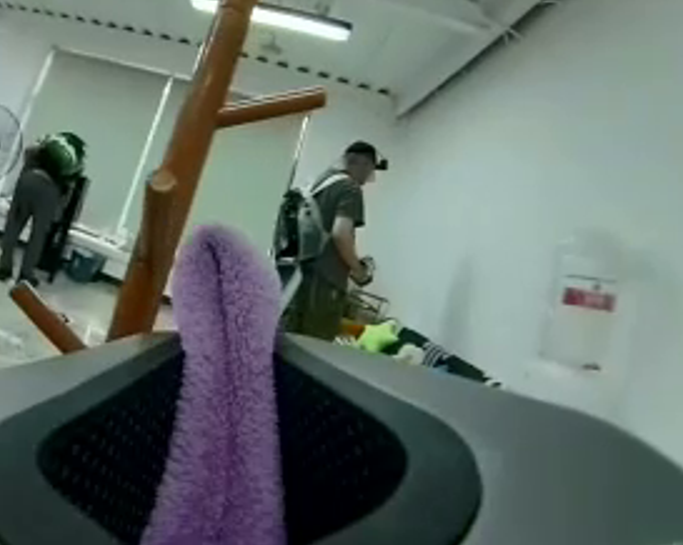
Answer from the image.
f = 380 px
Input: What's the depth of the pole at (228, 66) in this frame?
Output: I'd estimate 0.25 meters.
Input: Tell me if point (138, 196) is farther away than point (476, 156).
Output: yes
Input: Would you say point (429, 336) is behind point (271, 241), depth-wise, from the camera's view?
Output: no
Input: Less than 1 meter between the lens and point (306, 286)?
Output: no
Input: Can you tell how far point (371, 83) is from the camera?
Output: It's 3.64 meters away.
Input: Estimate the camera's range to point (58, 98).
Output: It's roughly 3.21 meters from the lens.
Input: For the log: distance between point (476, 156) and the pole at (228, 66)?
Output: Roughly 2.52 meters in a straight line.
